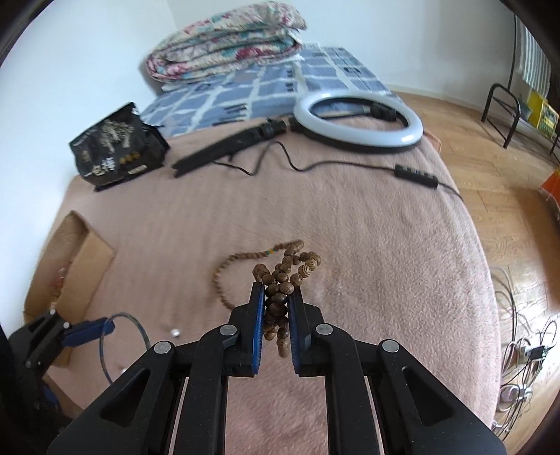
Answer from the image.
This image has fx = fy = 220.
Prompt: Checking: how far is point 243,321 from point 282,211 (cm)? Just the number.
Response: 18.5

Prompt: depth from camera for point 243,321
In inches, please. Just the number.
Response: 3.5

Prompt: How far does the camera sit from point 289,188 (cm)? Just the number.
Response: 28.1

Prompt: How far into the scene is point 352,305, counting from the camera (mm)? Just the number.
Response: 186

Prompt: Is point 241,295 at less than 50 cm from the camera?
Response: yes

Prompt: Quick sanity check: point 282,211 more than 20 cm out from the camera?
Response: yes

